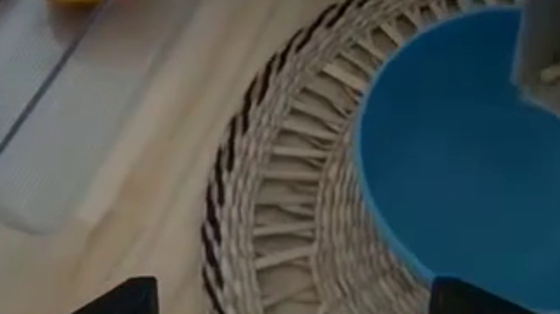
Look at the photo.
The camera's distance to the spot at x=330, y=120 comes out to 341 millimeters.
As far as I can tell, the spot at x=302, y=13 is 377 millimeters from the camera.
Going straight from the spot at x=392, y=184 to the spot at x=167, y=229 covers 128 millimeters.
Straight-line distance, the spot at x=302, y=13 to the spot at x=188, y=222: 158 millimeters.
